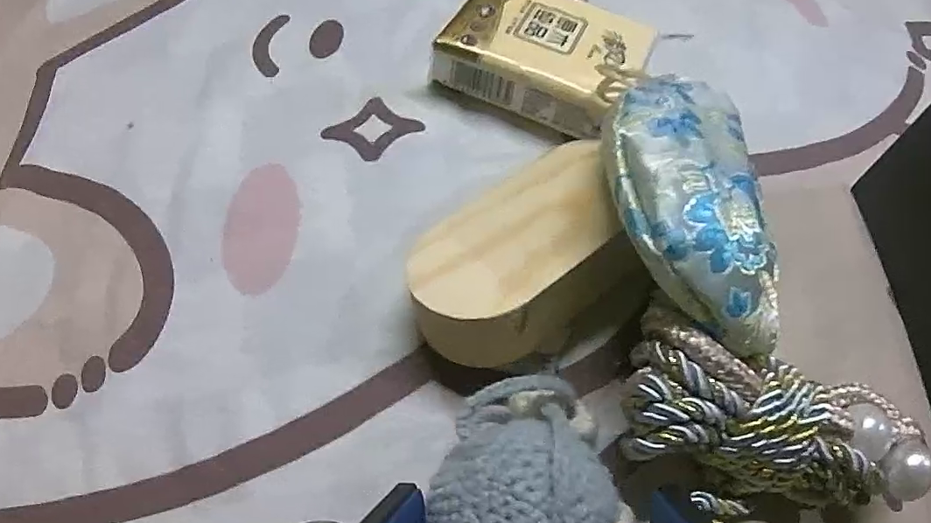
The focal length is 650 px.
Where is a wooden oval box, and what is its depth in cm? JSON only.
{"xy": [513, 269], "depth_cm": 18.3}
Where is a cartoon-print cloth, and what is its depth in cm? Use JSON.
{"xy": [145, 146], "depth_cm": 21.5}
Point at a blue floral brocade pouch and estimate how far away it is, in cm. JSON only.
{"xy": [693, 197], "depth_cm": 16.0}
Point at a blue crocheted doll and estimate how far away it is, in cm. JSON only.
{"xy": [521, 512], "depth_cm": 14.0}
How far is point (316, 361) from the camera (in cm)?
19.8
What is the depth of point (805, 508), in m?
0.21
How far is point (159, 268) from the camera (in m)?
0.20
